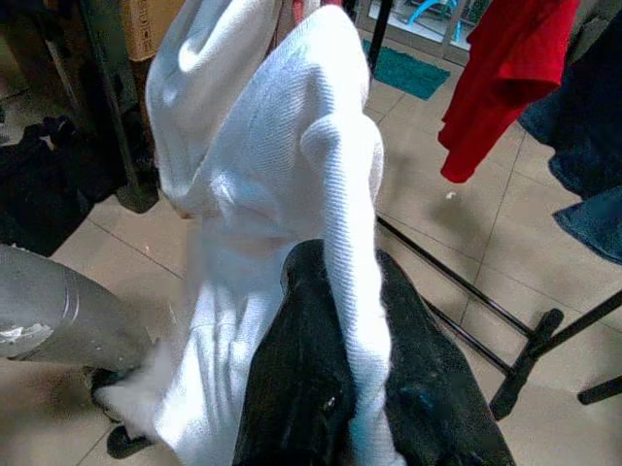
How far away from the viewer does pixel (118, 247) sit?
40.8 in, roughly.
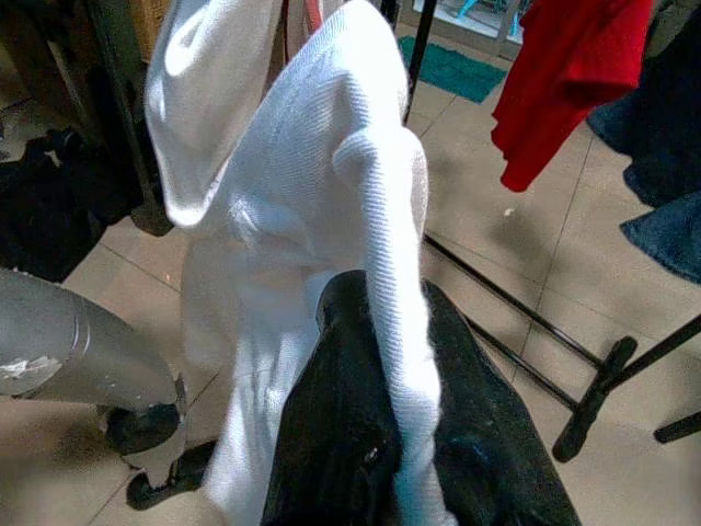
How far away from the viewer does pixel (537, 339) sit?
38.5 in, roughly.
